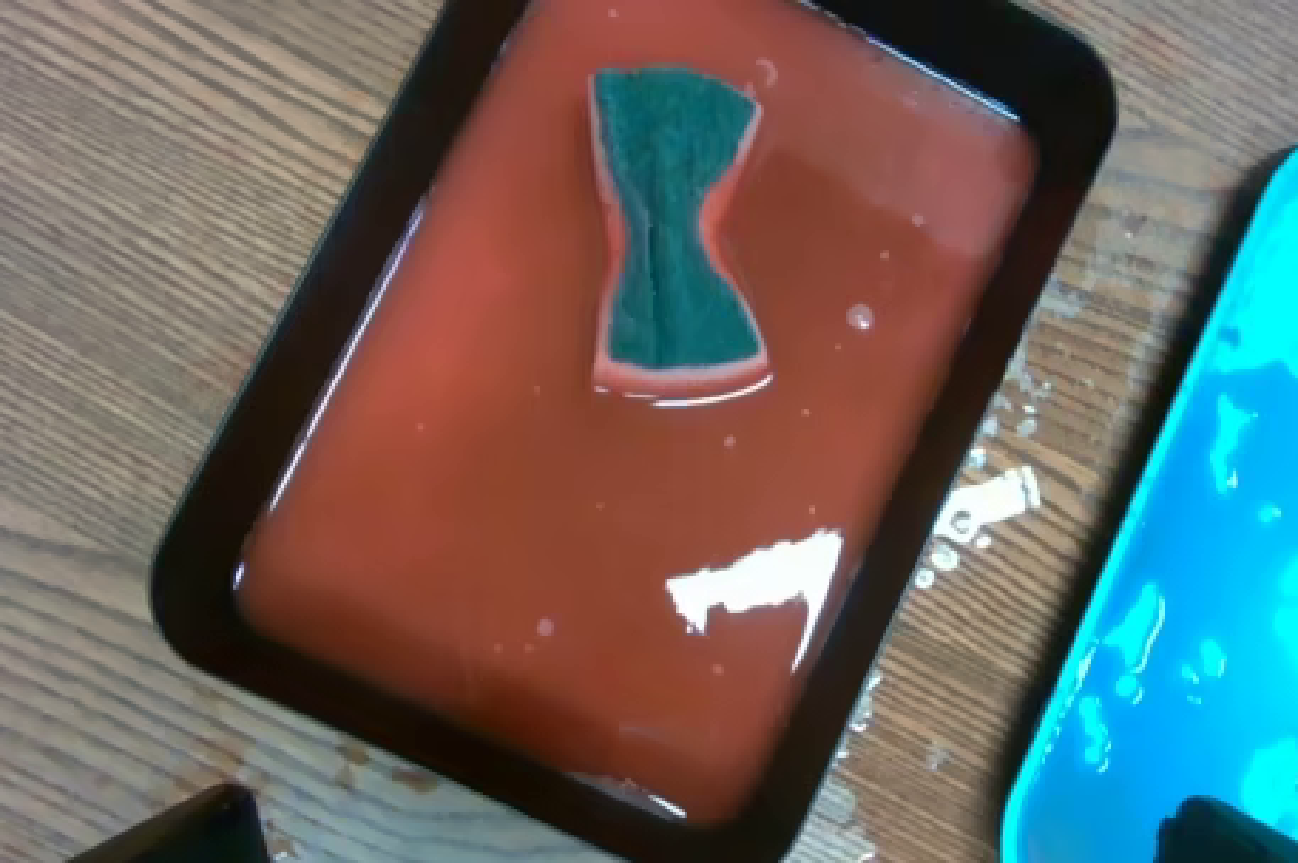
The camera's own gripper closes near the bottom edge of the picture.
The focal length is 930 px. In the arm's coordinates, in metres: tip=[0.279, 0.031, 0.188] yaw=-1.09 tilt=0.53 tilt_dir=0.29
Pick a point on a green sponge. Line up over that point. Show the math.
Green sponge: pixel (668, 237)
Going straight down, the gripper lands at: (638, 662)
Error right in the image ~ 0.006 m
Error up in the image ~ 0.124 m
Image right, in the arm's axes = (cos(yaw), sin(yaw)) = (cos(-1.09), sin(-1.09)) = (0.462, -0.887)
Image up, in the arm's axes = (-sin(yaw), cos(yaw)) = (0.887, 0.462)
Move = error right * image right + error up * image up = 0.006 * (0.462, -0.887) + 0.124 * (0.887, 0.462) = (0.113, 0.052) m
New position = tip + move = (0.279, 0.031) + (0.113, 0.052) = (0.392, 0.083) m
Length of the move = sqrt(0.113**2 + 0.052**2) = 0.124 m
Lined up to begin with (within 0.02 m)? 0.124 >= 0.02, so no
